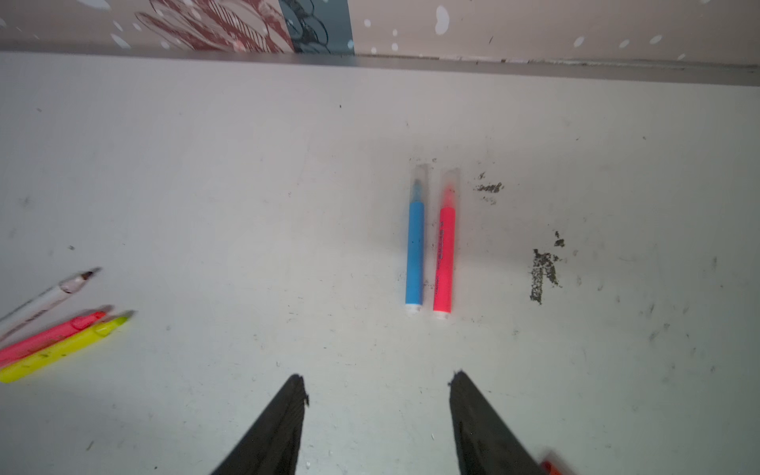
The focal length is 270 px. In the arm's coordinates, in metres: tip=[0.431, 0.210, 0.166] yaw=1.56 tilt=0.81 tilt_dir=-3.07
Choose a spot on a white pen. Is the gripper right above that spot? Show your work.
White pen: at (64, 291)
Going straight down, the gripper lands at: (391, 353)
Gap right in the image ≈ -0.328 m
Gap up in the image ≈ 0.057 m
Image right, in the arm's axes = (cos(yaw), sin(yaw)) = (cos(1.56), sin(1.56)) = (0.011, 1.000)
Image up, in the arm's axes = (-sin(yaw), cos(yaw)) = (-1.000, 0.011)
Move = gap right × image right + gap up × image up = -0.328 × (0.011, 1.000) + 0.057 × (-1.000, 0.011) = (-0.061, -0.327) m
New position = tip + move = (0.431, 0.210) + (-0.061, -0.327) = (0.370, -0.117) m
Distance to move = √((-0.061)² + (-0.327)²) = 0.333 m
Lined up (within 0.02 m)? 0.333 ≥ 0.02, so no
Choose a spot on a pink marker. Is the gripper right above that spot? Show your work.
Pink marker: at (444, 263)
Going straight down, the gripper lands at: (391, 353)
Gap right in the image ≈ 0.051 m
Gap up in the image ≈ 0.073 m
Image right, in the arm's axes = (cos(yaw), sin(yaw)) = (cos(1.56), sin(1.56)) = (0.011, 1.000)
Image up, in the arm's axes = (-sin(yaw), cos(yaw)) = (-1.000, 0.011)
Move = gap right × image right + gap up × image up = 0.051 × (0.011, 1.000) + 0.073 × (-1.000, 0.011) = (-0.072, 0.052) m
New position = tip + move = (0.431, 0.210) + (-0.072, 0.052) = (0.359, 0.262) m
Distance to move = √((-0.072)² + 0.052²) = 0.089 m
Lined up (within 0.02 m)? 0.089 ≥ 0.02, so no
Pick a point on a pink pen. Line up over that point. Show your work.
Pink pen: at (85, 320)
Going straight down, the gripper lands at: (391, 353)
Gap right in the image ≈ -0.298 m
Gap up in the image ≈ 0.030 m
Image right, in the arm's axes = (cos(yaw), sin(yaw)) = (cos(1.56), sin(1.56)) = (0.011, 1.000)
Image up, in the arm's axes = (-sin(yaw), cos(yaw)) = (-1.000, 0.011)
Move = gap right × image right + gap up × image up = -0.298 × (0.011, 1.000) + 0.030 × (-1.000, 0.011) = (-0.033, -0.298) m
New position = tip + move = (0.431, 0.210) + (-0.033, -0.298) = (0.398, -0.088) m
Distance to move = √((-0.033)² + (-0.298)²) = 0.300 m
Lined up before the move (within 0.02 m)? 0.300 ≥ 0.02, so no
